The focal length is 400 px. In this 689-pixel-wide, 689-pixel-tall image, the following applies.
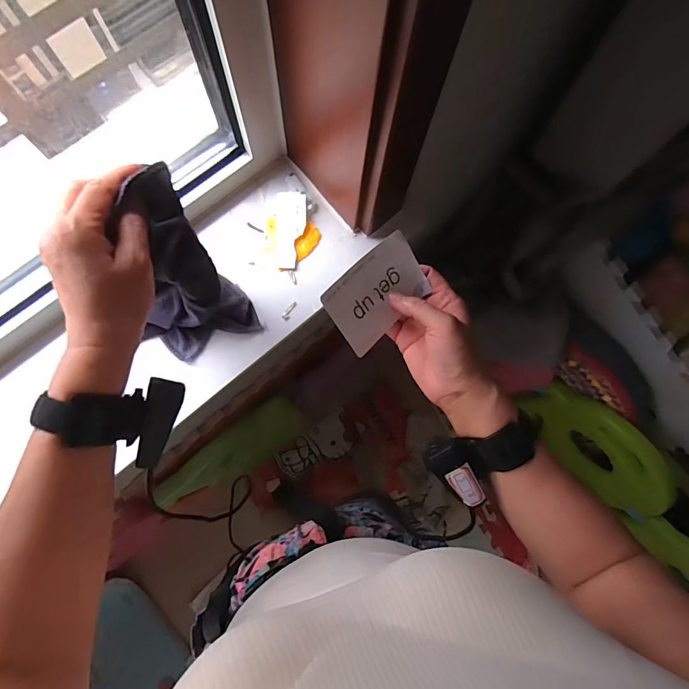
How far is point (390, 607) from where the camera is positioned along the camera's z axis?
0.222 metres

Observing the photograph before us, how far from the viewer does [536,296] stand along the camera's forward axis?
2.604ft

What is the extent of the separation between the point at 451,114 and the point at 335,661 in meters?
0.777

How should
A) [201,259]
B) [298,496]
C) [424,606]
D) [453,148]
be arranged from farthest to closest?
[298,496] > [453,148] > [201,259] > [424,606]

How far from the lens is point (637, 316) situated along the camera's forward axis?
77.1 cm

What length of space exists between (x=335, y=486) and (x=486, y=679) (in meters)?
1.221

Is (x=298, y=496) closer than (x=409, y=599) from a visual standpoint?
No

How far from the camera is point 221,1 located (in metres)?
0.305

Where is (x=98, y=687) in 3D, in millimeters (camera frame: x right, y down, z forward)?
(-699, 972, 1097)

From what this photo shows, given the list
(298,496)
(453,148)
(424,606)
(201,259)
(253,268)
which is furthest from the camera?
(298,496)

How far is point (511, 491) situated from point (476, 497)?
32 millimetres

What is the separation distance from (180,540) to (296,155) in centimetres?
118.7

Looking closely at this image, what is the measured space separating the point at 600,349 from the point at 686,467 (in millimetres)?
436

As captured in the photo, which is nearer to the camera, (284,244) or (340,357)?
(284,244)

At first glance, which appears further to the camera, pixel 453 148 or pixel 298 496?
pixel 298 496

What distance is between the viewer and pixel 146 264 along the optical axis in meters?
0.299

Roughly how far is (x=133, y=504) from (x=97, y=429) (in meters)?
0.744

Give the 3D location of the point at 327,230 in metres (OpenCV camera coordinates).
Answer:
(-0.022, -0.139, 0.492)

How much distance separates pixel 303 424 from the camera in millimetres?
1364

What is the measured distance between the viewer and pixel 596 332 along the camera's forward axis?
0.830 meters

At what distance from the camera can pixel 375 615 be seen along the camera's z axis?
0.218 metres

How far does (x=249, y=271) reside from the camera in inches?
18.82

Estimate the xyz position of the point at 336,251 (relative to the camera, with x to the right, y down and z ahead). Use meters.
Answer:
(-0.011, -0.113, 0.491)
